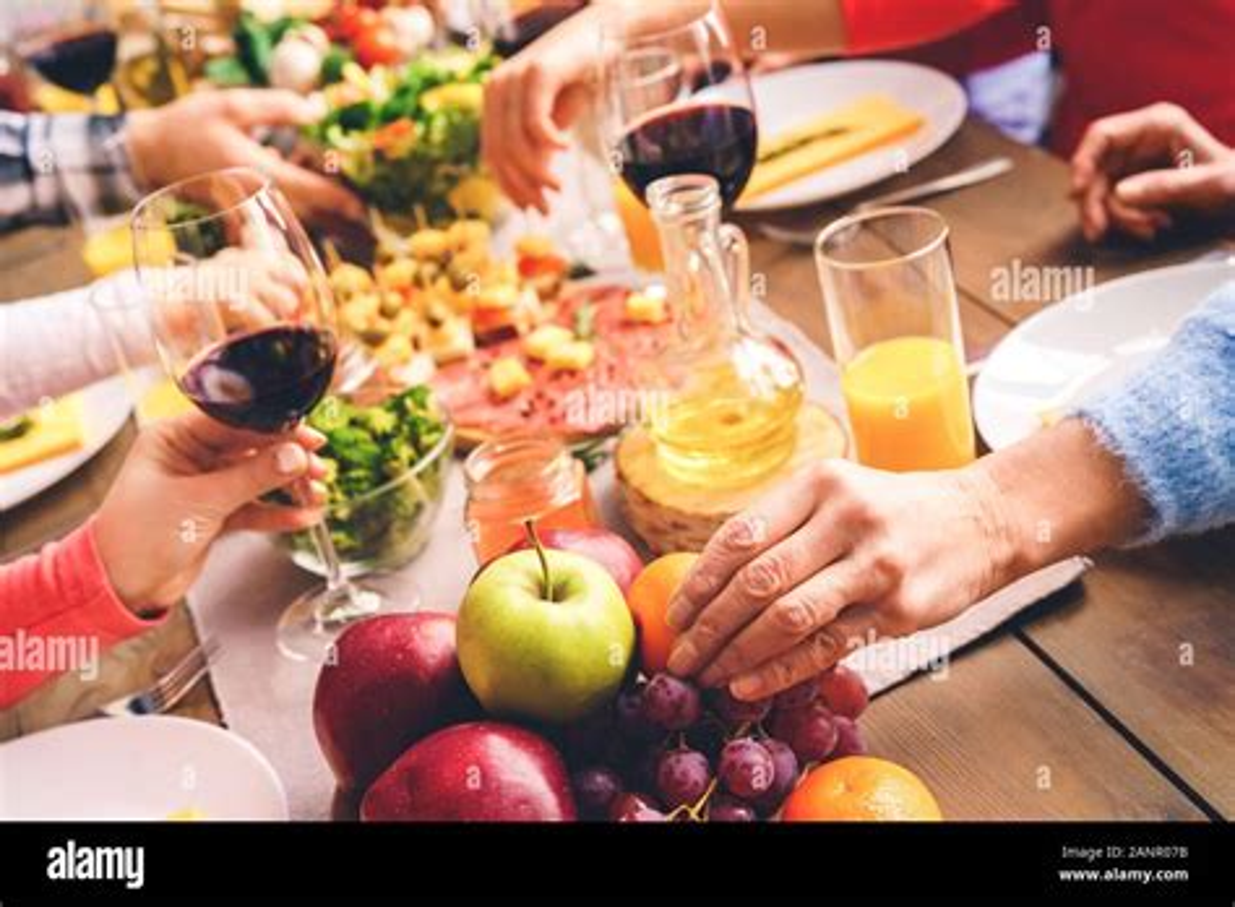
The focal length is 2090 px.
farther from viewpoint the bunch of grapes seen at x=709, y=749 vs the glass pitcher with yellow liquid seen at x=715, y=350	glass pitcher with yellow liquid
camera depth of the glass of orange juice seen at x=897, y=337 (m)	1.081
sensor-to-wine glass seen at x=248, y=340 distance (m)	1.009
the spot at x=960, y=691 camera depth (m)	0.942
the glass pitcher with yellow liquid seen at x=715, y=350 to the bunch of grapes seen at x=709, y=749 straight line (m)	0.301
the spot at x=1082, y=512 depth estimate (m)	0.932
